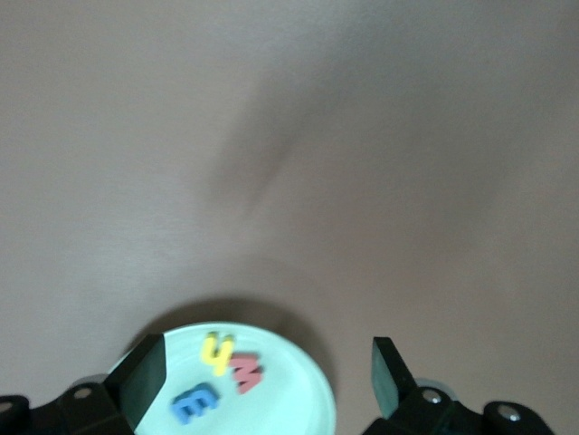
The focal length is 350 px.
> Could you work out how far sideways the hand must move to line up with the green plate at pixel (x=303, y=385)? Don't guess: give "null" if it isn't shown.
Right 2.0 cm
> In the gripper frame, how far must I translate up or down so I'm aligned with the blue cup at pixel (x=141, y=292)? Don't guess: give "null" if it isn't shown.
null
